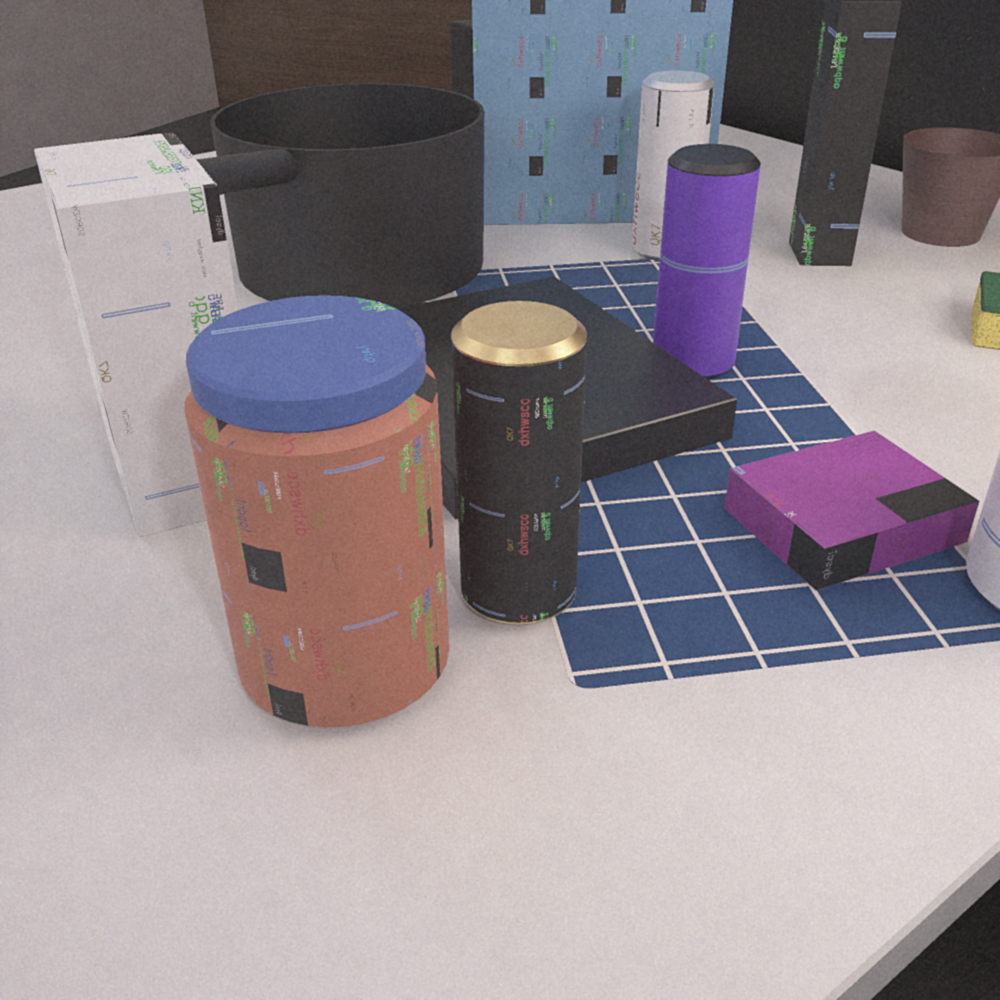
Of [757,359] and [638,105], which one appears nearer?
[757,359]

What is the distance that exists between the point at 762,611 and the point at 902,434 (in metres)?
0.19

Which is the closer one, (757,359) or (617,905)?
(617,905)

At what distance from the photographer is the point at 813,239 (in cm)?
79.9

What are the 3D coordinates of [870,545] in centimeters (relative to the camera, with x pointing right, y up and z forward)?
(17.0, -2.1, 47.3)

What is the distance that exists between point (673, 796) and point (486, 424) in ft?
0.51

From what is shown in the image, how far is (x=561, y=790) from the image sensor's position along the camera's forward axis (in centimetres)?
38.0

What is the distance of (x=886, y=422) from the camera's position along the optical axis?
604 millimetres

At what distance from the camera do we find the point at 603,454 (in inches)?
21.59

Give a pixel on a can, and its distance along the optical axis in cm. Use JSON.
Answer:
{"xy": [661, 134], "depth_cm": 76.5}

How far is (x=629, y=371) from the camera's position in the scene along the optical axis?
1.977 feet

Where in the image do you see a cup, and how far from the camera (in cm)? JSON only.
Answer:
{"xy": [949, 185], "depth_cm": 81.0}

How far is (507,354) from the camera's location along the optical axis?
15.04 inches

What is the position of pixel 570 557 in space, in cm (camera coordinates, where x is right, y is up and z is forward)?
(3.0, -2.5, 44.5)

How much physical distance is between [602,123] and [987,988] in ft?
3.30

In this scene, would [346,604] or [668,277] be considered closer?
[346,604]

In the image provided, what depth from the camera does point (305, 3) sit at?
4104 millimetres

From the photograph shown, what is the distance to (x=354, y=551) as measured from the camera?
1.167 feet

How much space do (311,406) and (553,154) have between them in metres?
0.61
